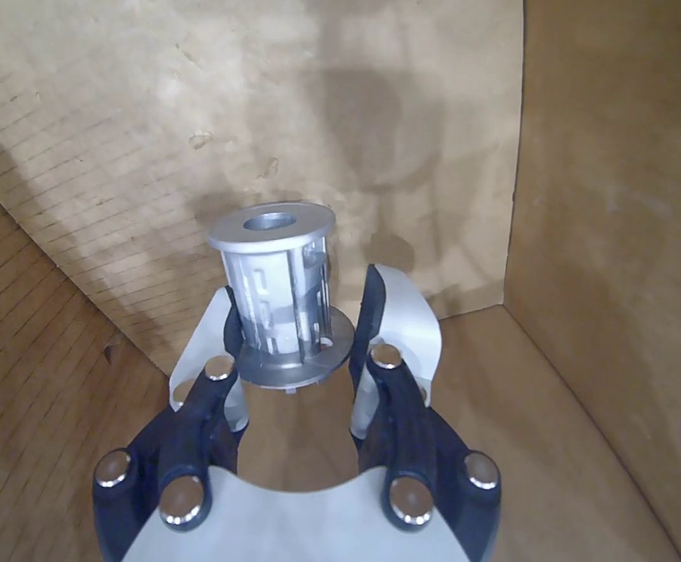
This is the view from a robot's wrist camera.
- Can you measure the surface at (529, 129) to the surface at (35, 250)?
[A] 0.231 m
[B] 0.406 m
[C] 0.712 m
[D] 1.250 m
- A
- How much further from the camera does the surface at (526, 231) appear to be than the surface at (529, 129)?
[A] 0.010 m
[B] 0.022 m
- B
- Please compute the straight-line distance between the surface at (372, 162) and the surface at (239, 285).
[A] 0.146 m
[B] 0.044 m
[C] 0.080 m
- C
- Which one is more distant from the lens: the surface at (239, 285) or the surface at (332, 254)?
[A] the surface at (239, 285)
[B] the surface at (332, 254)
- B
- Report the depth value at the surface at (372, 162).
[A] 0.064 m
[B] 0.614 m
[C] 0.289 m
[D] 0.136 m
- D
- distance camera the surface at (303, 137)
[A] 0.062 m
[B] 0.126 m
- B
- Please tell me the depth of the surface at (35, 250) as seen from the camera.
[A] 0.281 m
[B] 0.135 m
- B
